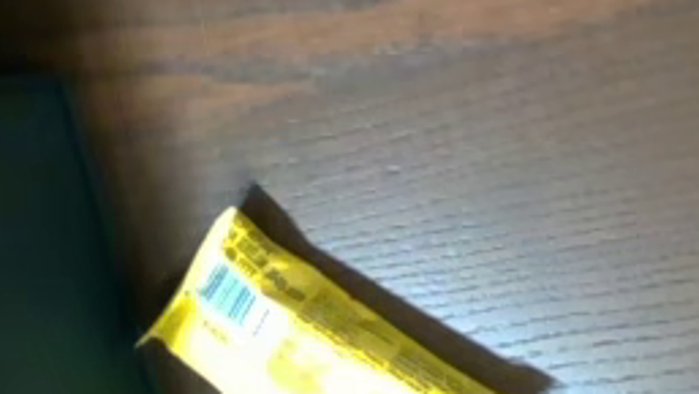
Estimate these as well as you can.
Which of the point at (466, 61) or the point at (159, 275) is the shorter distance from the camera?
The point at (466, 61)

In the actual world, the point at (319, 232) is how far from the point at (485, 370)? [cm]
6.7 cm

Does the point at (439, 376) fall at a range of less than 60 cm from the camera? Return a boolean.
True

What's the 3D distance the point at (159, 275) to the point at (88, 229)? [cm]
2.7 cm

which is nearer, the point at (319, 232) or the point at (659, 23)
The point at (659, 23)

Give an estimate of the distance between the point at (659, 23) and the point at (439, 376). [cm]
12.1 cm

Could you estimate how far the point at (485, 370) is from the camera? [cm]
27.1 cm

